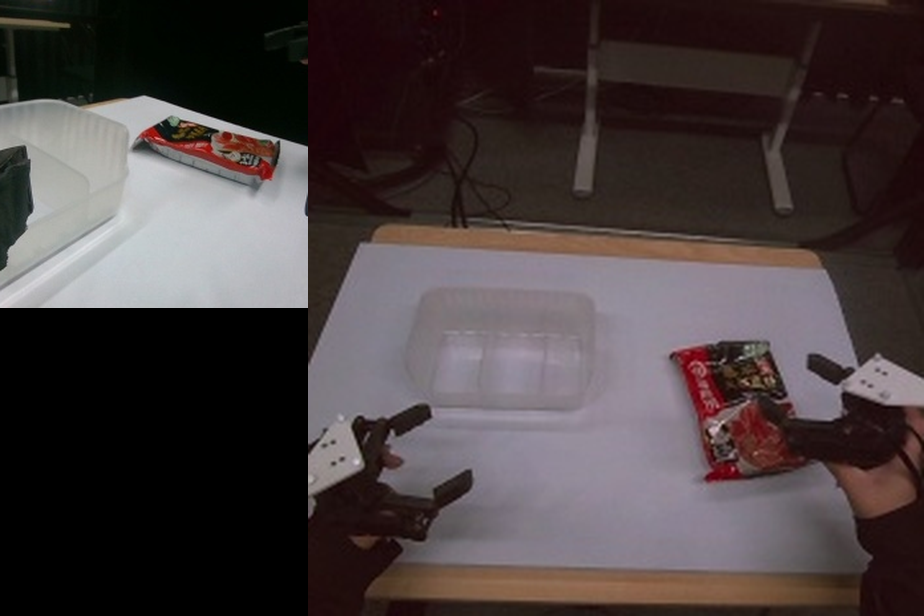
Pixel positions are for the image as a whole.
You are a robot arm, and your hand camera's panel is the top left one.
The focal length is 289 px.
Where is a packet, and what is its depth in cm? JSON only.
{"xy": [209, 149], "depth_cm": 42.3}
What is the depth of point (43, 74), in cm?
240.3
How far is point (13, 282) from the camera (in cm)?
22.0
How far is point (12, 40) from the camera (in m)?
1.645
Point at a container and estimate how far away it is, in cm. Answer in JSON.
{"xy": [59, 170], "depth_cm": 27.4}
